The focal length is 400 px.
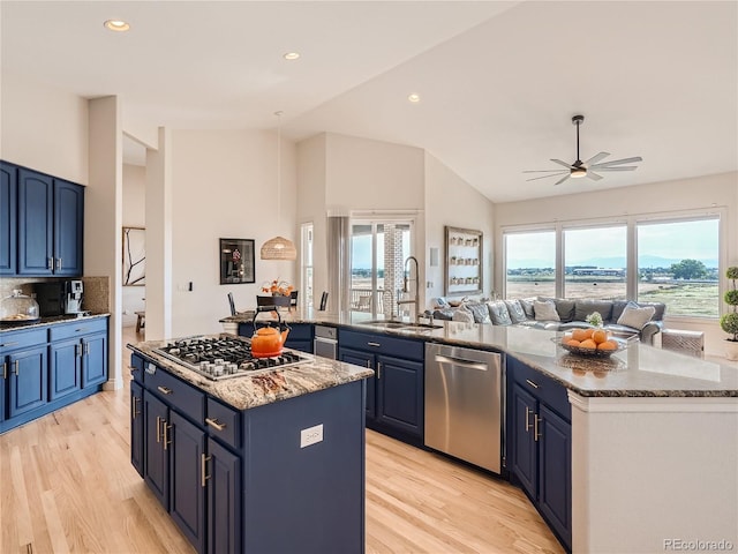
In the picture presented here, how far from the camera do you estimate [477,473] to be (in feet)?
8.88

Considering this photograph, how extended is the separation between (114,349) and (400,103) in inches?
187

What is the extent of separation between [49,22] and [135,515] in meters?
3.52

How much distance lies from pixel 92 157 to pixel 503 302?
627 centimetres

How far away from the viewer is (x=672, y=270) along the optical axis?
22.5 feet

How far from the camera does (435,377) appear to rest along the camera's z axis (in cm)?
288

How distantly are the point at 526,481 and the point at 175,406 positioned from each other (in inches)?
76.0

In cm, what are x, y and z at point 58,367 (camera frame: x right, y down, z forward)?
(-295, 86, 383)

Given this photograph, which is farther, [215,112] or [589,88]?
[215,112]

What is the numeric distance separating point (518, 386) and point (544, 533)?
29.6 inches

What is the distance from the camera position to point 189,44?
350cm

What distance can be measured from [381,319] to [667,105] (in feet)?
13.9

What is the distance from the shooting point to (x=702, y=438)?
166 cm

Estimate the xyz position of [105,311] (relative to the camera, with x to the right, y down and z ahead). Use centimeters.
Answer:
(-293, 38, 449)

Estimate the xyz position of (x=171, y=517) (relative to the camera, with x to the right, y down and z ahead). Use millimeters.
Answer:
(-1023, 1244, 2090)

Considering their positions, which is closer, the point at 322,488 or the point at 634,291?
the point at 322,488

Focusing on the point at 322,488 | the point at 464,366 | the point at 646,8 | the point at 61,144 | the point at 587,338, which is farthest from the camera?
the point at 61,144

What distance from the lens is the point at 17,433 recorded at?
11.0ft

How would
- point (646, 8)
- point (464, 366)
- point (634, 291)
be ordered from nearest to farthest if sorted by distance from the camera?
point (464, 366) → point (646, 8) → point (634, 291)

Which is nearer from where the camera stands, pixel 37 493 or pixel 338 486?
pixel 338 486

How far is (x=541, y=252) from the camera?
8.38 meters

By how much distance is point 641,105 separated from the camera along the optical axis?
4758 millimetres

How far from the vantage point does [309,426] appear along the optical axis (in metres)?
1.67
